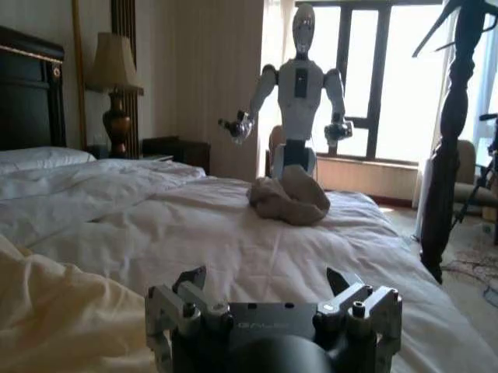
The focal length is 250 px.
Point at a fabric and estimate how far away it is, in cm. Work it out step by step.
Position in the image: (275, 203)
Endpoints: (258, 214), (318, 184)
Apparent span = sqrt((318 - 258)**2 + (214 - 184)**2) = 67 px
Physical span ~ 28.5 cm
Depth = focal length * physical span / apparent span = 250 * 28.5 / 67 = 106.3 cm
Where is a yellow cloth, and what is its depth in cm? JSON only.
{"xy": [70, 320], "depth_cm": 33.8}
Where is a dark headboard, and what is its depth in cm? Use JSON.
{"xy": [32, 110], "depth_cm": 164.3}
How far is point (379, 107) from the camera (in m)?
4.105
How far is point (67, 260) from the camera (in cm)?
60.5
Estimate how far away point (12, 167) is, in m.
1.143
